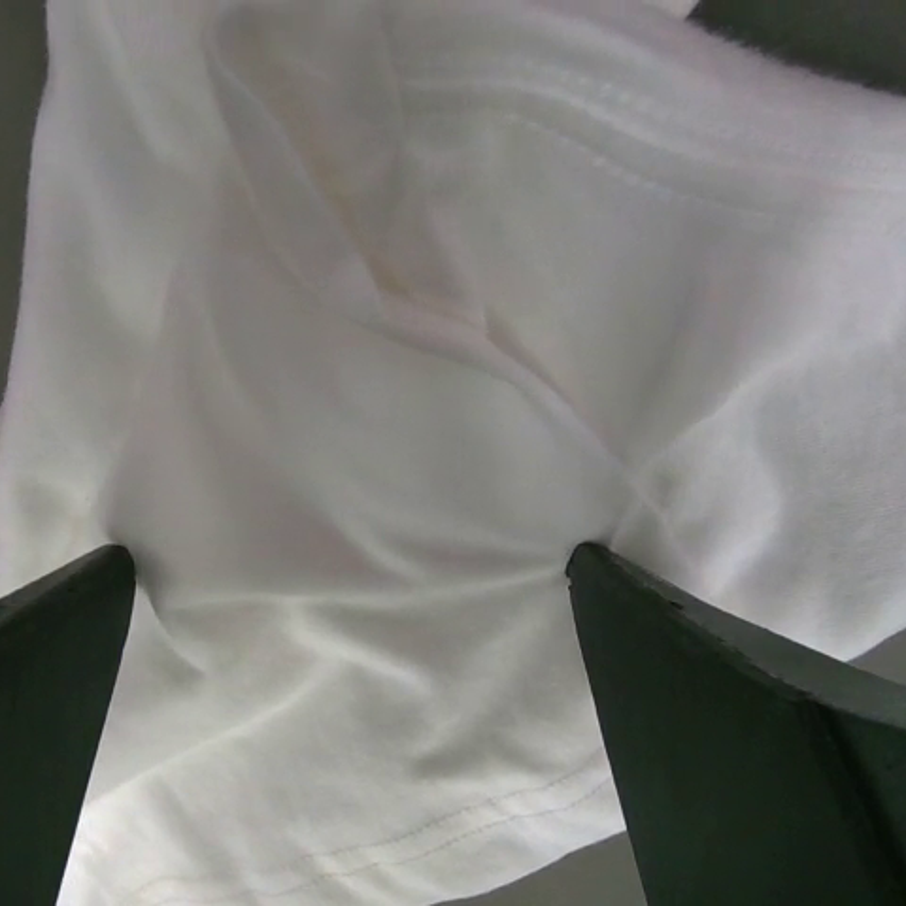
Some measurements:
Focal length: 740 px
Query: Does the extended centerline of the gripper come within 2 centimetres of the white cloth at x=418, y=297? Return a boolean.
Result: False
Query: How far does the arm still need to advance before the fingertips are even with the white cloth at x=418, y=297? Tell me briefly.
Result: Approximately 2.4 centimetres.
